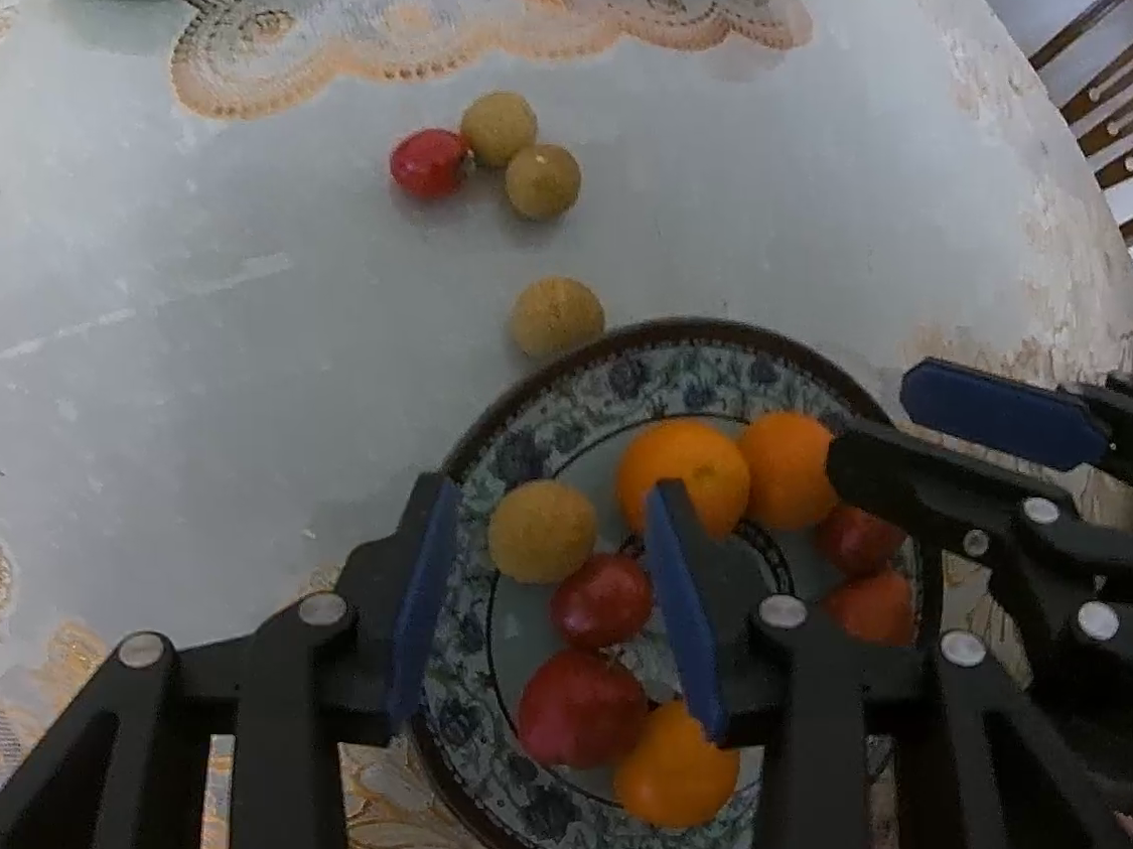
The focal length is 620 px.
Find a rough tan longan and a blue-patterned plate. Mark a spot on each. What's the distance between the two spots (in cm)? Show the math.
Rough tan longan: pixel (542, 531), depth: about 14.3 cm
Blue-patterned plate: pixel (572, 393), depth: about 16.8 cm
Difference in the image plane: about 3.2 cm
Depth difference = 16.8 - 14.3 = 2.5 cm
Total distance = sqrt(difference in the image plane^2 + depth difference^2) = sqrt(3.2^2 + 2.5^2) = 4.1 cm
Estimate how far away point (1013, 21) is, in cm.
80.4
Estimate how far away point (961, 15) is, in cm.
33.5
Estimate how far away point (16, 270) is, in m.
0.154
